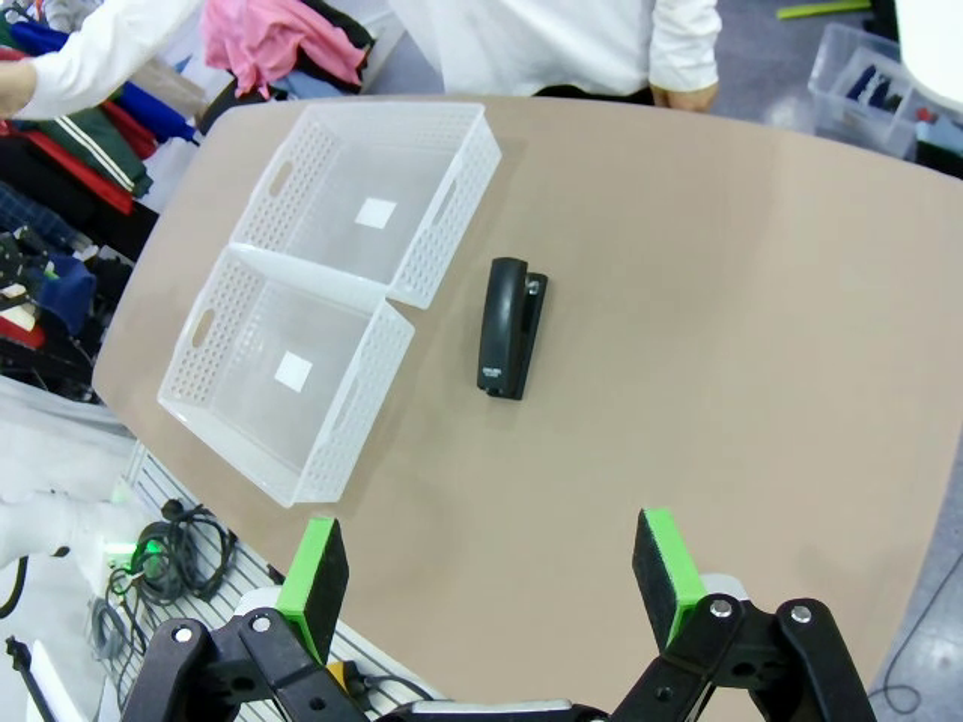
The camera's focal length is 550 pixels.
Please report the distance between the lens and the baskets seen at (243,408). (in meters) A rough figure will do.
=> The baskets seen at (243,408) sits about 0.63 m away.
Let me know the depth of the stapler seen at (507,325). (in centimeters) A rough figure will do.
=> Roughly 45 cm from the viewpoint.
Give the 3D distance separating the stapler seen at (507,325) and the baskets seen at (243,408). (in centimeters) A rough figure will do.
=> Best guess: 37 cm.
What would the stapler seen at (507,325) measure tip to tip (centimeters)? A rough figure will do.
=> 11 cm, roughly.
